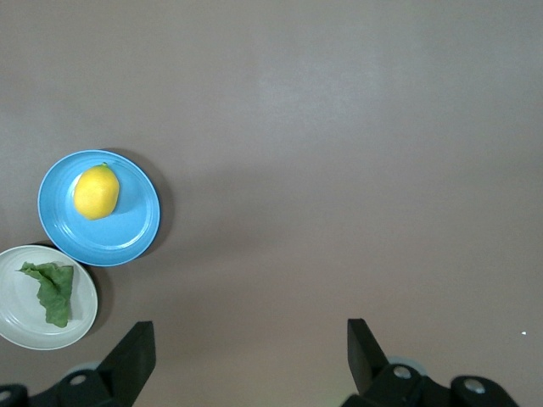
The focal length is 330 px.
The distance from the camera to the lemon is 494 mm.
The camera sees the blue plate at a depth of 569 mm.
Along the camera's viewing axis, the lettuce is 572 mm out.
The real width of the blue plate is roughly 196 mm.
